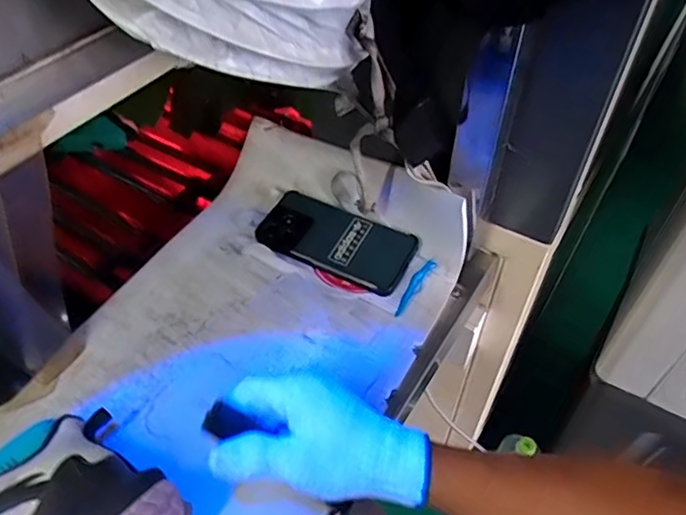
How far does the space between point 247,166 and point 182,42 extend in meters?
0.336

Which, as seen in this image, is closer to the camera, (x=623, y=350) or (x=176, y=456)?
(x=176, y=456)

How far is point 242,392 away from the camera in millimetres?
422

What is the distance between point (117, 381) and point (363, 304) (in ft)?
0.794

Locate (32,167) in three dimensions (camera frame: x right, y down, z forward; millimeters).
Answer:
(-244, -70, 443)

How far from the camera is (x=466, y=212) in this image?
55.4 cm

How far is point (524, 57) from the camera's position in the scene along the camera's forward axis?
440 mm

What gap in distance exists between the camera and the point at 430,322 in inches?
22.15

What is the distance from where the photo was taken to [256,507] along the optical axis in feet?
1.420

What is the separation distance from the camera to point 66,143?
0.774 metres

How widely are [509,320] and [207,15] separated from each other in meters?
0.510

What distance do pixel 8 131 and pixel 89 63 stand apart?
8.0cm

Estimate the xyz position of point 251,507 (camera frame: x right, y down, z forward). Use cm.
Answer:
(-7.1, 19.2, 43.3)

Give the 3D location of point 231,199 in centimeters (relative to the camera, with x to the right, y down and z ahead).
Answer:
(-13.3, -6.9, 67.1)

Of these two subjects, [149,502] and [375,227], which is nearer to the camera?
[149,502]

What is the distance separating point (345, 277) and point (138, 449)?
24.7 cm

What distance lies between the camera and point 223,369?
1.728 ft

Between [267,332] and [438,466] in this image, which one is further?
[267,332]

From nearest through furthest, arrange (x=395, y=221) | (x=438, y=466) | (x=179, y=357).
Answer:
(x=438, y=466) < (x=179, y=357) < (x=395, y=221)

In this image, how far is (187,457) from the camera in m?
0.466

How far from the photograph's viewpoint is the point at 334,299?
554 millimetres

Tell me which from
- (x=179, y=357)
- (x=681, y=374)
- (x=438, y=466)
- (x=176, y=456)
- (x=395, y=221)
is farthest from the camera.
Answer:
(x=681, y=374)

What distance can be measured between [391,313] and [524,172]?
0.623 feet
